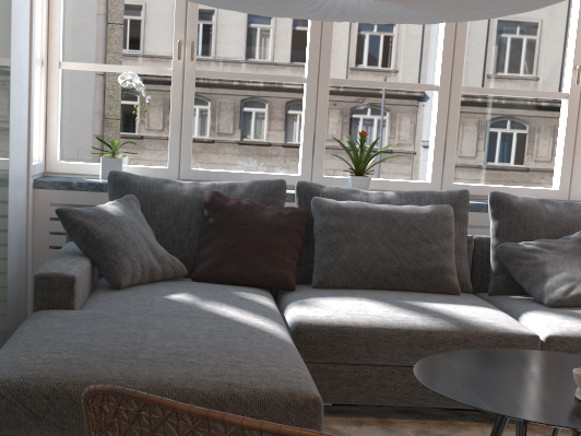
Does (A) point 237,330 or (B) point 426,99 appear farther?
(B) point 426,99

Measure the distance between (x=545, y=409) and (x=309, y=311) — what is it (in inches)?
58.1

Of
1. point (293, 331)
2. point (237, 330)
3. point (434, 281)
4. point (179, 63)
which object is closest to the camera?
point (237, 330)

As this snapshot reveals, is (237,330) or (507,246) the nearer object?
(237,330)

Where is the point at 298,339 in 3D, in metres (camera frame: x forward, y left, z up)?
(3.60, -0.03, -0.45)

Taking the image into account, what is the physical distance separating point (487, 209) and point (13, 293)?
7.63 feet

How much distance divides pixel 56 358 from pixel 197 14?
2.64m

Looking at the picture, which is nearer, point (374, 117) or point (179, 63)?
point (179, 63)

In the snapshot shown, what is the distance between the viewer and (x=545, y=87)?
175 feet

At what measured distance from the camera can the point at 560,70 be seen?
5292 centimetres

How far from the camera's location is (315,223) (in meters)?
4.35

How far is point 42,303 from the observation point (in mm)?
3447

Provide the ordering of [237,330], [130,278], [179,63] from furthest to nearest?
[179,63], [130,278], [237,330]

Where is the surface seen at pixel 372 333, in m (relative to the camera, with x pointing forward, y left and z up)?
(3.62, -0.31, -0.44)

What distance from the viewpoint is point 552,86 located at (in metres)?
53.1

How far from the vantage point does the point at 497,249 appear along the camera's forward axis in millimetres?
4423

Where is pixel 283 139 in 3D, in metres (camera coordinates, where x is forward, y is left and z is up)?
(59.71, 0.46, 4.77)

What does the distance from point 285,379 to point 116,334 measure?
63 centimetres

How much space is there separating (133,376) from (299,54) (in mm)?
57645

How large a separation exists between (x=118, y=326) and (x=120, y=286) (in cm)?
70

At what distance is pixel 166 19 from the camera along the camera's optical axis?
60.9 m

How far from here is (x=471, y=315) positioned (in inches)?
152

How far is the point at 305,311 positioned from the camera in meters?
3.76
